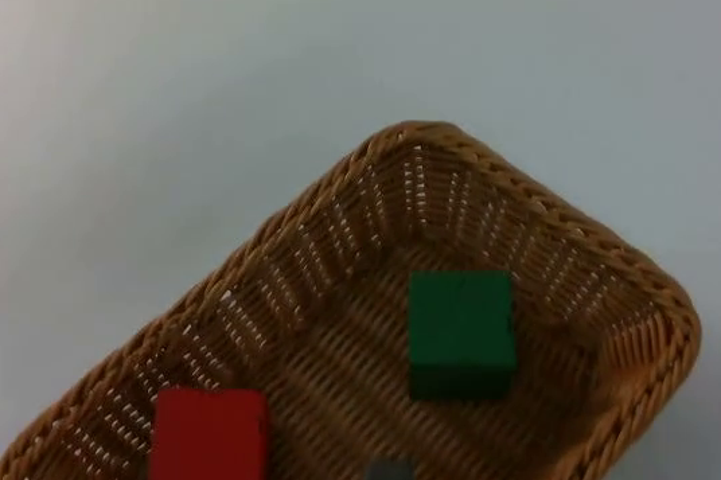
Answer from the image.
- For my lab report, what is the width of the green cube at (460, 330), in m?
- Looks like 0.049 m.
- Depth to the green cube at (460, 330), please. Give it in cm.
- About 38.0 cm from the camera.
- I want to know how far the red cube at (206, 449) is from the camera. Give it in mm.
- The red cube at (206, 449) sits about 360 mm away.
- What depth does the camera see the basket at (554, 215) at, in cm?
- About 40.4 cm from the camera.
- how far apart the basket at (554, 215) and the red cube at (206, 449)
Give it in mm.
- Around 200 mm, point to point.
